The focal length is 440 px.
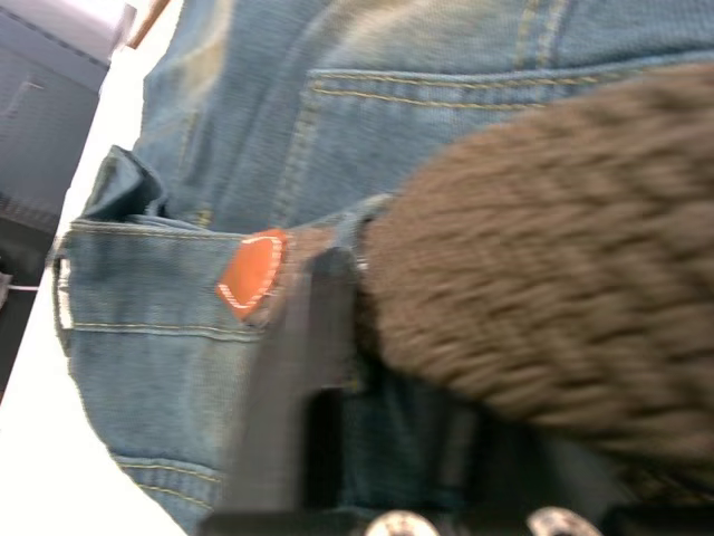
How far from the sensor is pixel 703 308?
0.06 m

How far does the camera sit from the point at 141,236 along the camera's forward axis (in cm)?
17.6

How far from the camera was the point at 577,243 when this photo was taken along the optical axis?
0.07 m

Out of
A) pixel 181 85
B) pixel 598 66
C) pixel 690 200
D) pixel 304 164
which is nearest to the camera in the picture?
pixel 690 200

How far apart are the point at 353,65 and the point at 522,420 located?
13.0 centimetres

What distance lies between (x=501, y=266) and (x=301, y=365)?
1.46 inches

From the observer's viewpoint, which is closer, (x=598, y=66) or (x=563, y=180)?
(x=563, y=180)

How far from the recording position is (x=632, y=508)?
0.205ft

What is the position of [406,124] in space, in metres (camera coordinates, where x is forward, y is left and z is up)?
(0.137, -0.016, 0.043)

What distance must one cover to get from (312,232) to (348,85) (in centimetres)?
6.4

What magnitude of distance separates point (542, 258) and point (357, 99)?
100mm

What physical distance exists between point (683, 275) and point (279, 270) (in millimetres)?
96

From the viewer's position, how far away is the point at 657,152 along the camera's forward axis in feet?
0.21

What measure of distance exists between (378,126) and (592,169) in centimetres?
8.3

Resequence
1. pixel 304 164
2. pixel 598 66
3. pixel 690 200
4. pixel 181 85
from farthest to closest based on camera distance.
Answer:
pixel 181 85 > pixel 304 164 > pixel 598 66 > pixel 690 200

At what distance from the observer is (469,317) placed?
0.08 m

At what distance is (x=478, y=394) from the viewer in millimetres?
73

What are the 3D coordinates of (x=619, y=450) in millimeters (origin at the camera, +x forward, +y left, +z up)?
(63, -38, -27)

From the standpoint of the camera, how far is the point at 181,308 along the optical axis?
0.17 meters

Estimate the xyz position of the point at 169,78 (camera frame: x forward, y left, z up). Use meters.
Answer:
(0.301, 0.130, 0.128)

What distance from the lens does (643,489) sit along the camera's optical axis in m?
0.07

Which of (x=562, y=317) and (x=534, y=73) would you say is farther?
(x=534, y=73)

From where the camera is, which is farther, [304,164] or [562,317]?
[304,164]
